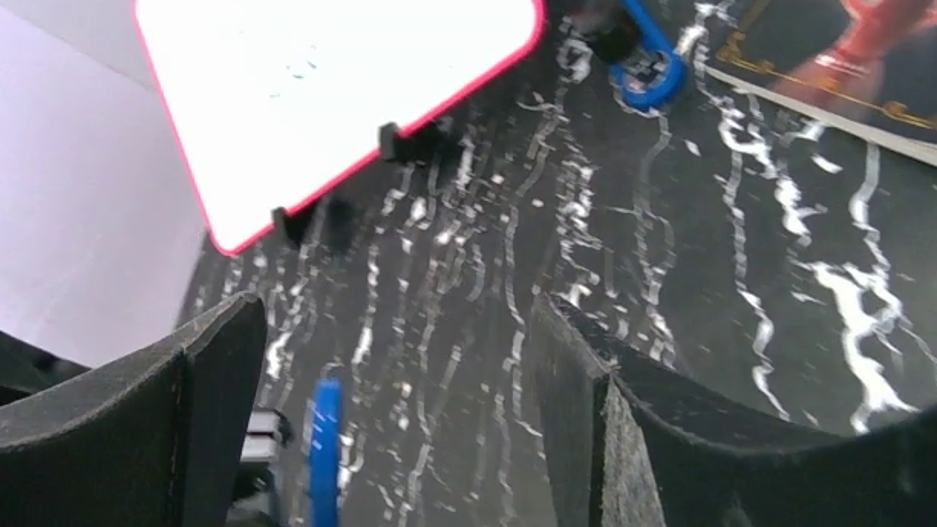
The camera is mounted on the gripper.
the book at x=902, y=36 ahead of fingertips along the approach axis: 15.6 centimeters.
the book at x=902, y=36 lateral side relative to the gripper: Right.
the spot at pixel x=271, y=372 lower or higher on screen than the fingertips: Lower.
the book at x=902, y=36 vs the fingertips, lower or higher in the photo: Higher.
